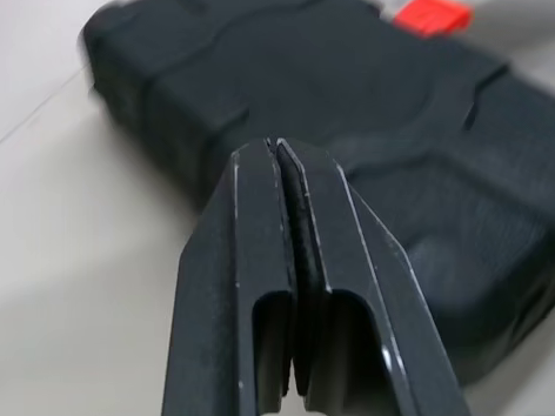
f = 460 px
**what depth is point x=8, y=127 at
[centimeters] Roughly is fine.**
roughly 27 centimeters

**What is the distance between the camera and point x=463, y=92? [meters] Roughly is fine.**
roughly 0.19 meters

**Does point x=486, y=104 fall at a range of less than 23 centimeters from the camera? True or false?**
true

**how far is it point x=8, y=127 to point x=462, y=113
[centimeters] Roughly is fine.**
roughly 26 centimeters

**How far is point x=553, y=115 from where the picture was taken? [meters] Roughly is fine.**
roughly 0.18 meters

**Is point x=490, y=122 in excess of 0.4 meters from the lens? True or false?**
false

